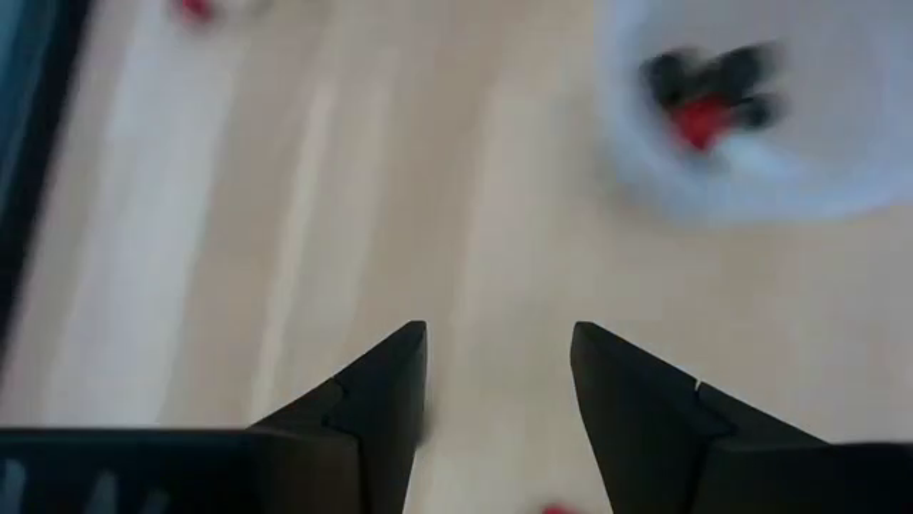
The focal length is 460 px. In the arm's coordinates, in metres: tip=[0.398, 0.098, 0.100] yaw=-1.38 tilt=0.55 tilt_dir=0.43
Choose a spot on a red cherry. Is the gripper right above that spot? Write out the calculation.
Red cherry: at (702, 116)
Where the gripper would land: (517, 345)
Gap right in the picture ≈ 0.084 m
Gap up in the picture ≈ 0.097 m
Picture right, in the arm's axes = (cos(yaw), sin(yaw)) = (cos(-1.38), sin(-1.38)) = (0.190, -0.982)
Picture up, in the arm's axes = (-sin(yaw), cos(yaw)) = (0.982, 0.190)
Move = gap right · picture right + gap up · picture up = 0.084 · (0.190, -0.982) + 0.097 · (0.982, 0.190) = (0.111, -0.064) m
Target = tip + move = (0.398, 0.098) + (0.111, -0.064) = (0.509, 0.034) m
Distance to move = √(0.111² + (-0.064)²) = 0.128 m
Lined up (within 0.02 m)? 0.128 ≥ 0.02, so no
